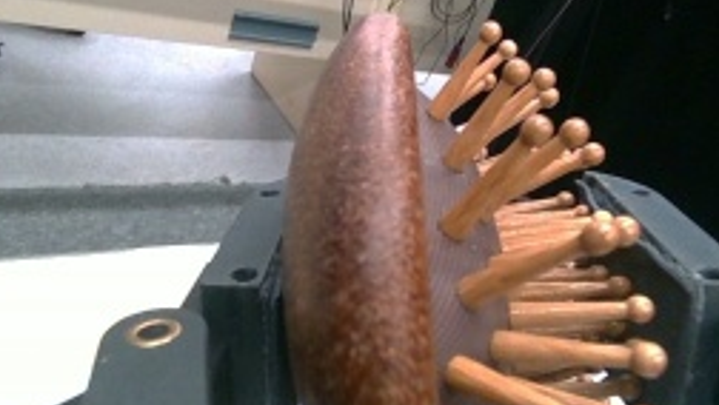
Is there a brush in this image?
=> Yes
